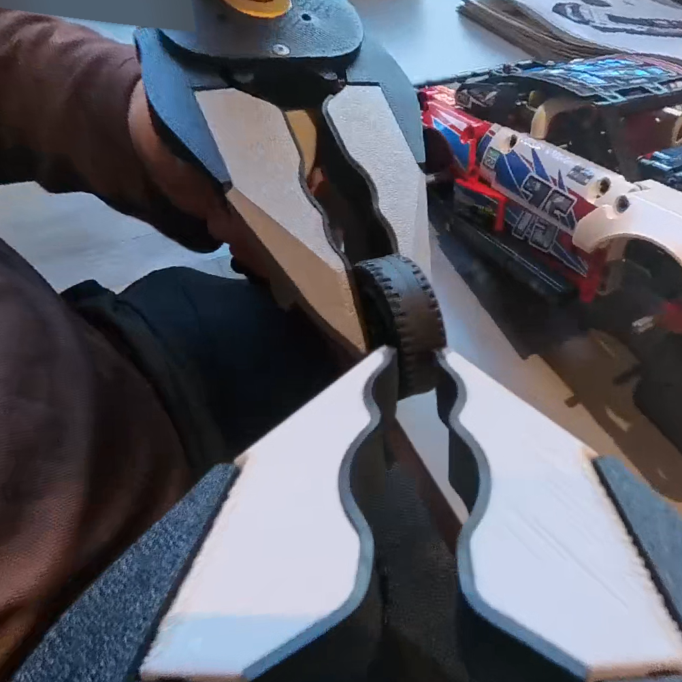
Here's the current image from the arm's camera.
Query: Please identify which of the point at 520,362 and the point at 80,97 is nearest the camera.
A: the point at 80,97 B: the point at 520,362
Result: B
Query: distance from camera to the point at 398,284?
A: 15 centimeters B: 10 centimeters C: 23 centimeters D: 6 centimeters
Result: A
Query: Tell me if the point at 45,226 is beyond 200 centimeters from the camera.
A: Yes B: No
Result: B
